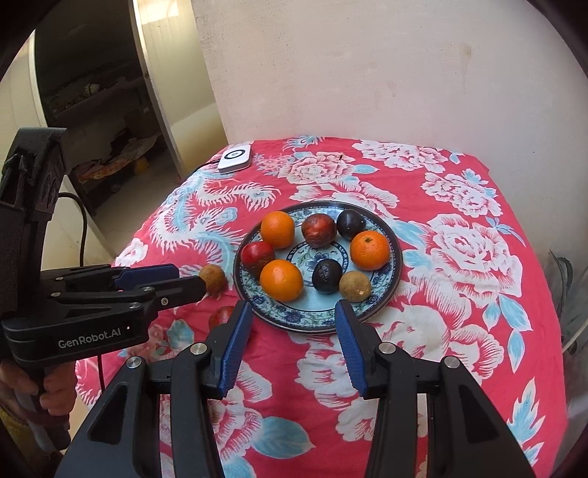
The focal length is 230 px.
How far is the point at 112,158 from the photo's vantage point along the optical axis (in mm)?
2065

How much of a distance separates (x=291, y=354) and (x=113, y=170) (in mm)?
2981

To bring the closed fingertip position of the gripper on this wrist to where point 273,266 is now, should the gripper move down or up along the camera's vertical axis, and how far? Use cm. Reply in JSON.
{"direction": "up", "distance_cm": 2.2}

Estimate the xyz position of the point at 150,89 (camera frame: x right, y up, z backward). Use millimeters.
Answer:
(-915, 994, -942)

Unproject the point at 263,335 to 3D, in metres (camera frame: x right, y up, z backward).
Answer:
(-0.024, -0.068, -0.163)

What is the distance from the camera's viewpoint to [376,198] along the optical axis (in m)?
0.265

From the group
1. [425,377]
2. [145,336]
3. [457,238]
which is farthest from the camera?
[457,238]

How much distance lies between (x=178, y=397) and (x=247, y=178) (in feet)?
1.121

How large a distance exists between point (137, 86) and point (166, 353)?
3.774 m

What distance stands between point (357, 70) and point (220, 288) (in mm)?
408

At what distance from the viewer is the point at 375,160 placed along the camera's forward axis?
1.109ft

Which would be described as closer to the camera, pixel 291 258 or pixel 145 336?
pixel 145 336

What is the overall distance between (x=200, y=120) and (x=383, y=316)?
177.8cm

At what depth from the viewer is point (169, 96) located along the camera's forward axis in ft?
3.503

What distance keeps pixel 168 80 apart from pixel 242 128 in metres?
1.220

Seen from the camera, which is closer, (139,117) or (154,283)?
(154,283)

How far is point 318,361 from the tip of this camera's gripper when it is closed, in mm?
48

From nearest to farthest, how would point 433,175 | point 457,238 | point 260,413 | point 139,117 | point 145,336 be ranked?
point 145,336, point 260,413, point 457,238, point 433,175, point 139,117

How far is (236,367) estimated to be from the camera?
0.082 metres

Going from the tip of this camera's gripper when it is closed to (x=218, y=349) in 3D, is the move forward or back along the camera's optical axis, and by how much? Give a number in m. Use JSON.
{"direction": "back", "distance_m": 0.051}

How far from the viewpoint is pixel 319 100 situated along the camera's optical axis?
367 millimetres

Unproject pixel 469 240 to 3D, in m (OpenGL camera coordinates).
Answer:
(0.191, 0.007, -0.193)

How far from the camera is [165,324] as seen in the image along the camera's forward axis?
0.180 metres

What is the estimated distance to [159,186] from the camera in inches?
71.85

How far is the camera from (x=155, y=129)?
2.286 meters

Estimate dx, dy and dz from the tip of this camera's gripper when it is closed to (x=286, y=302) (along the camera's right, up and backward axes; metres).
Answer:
(-0.008, -0.008, -0.049)

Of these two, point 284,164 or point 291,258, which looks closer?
point 291,258
